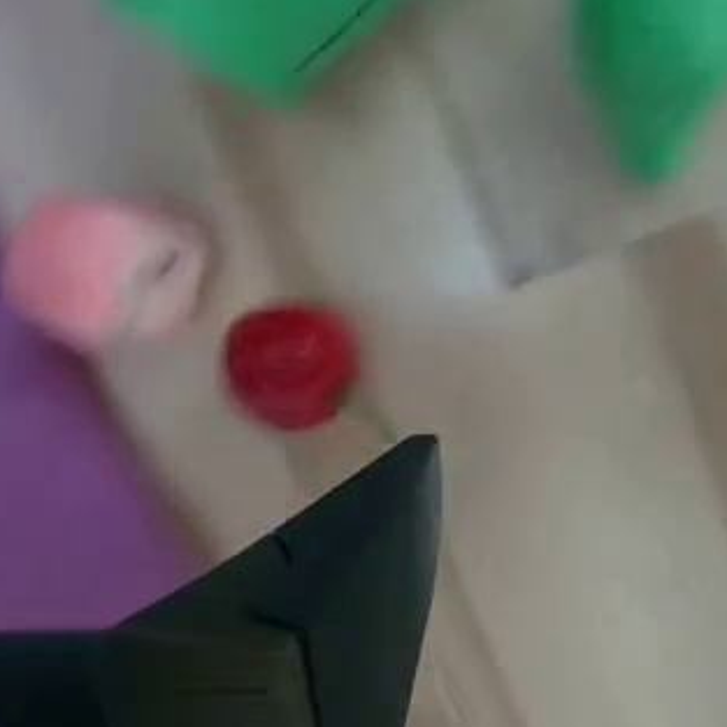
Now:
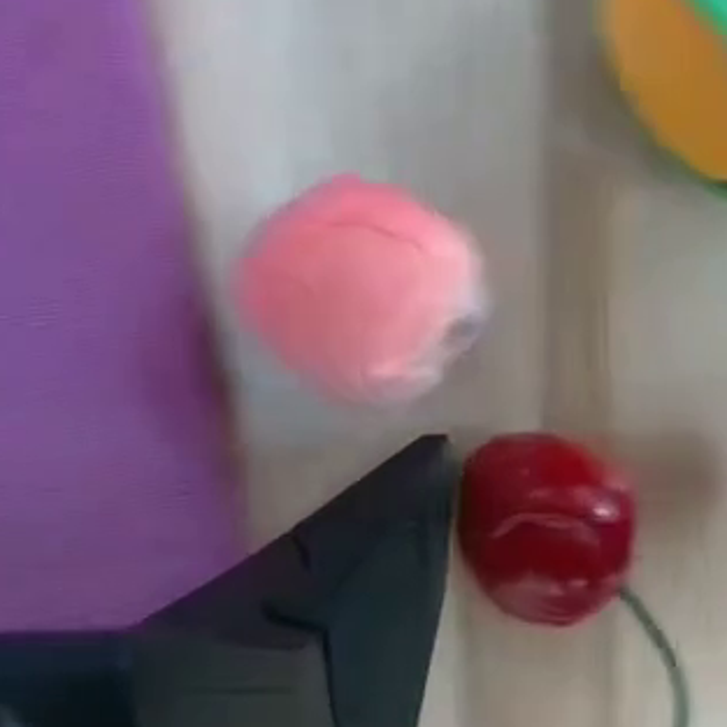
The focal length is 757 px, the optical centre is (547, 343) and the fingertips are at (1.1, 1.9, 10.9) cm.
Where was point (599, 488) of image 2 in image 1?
[306, 339]
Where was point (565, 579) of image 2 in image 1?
[289, 396]
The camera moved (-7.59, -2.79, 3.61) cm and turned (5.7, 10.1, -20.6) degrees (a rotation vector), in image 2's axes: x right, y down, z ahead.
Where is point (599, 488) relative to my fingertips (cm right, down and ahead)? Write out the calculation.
Same point in image 1: (306, 339)
Lens distortion: small
Corrected for the turn = (306, 339) rotated by (-5.7, -10.1, 20.6) degrees = (157, 300)
Shift in x = 157 - 599 = -442 px
Pixels from centre = 157 - 547 = -390 px
Depth = (focal length * move right - pixels from centre * move ahead) / shift = (757 * (-7.59) - (-390) * 3.61) / (-442) = (-5745.63 - (-1407.9)) / (-442) = -4337.73 / (-442) = 9.8 cm
Right of the camera = (x - centre x) * depth / focal length = (599 - 547) * 9.8 / 757 = 0.7 cm
Down from the camera = (y - centre y) * depth / focal length = (488 - 343) * 9.8 / 757 = 1.9 cm
Offset = (right, down, depth) - fingertips = (0.7, 1.9, 9.8) - (1.1, 1.9, 10.9) = (-0.4, 0.0, -1.1) cm
Would the fingertips close on that exact spot? yes
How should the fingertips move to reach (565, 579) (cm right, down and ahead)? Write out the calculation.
Same point in image 1: (289, 396)
Lens distortion: small
Corrected for the turn = (289, 396) rotated by (-5.7, -10.1, 20.6) degrees = (113, 350)
Shift in x = 113 - 565 = -452 px
Pixels from centre = 113 - 547 = -434 px
Depth = (focal length * move right - pixels from centre * move ahead) / shift = (757 * (-7.59) - (-434) * 3.61) / (-452) = (-5745.63 - (-1566.74)) / (-452) = -4178.89 / (-452) = 9.2 cm
Right of the camera = (x - centre x) * depth / focal length = (565 - 547) * 9.2 / 757 = 0.2 cm
Down from the camera = (y - centre y) * depth / focal length = (579 - 343) * 9.2 / 757 = 2.9 cm
Offset = (right, down, depth) - fingertips = (0.2, 2.9, 9.2) - (1.1, 1.9, 10.9) = (-0.9, 1.0, -1.7) cm
Would the fingertips close on that exact spot? yes
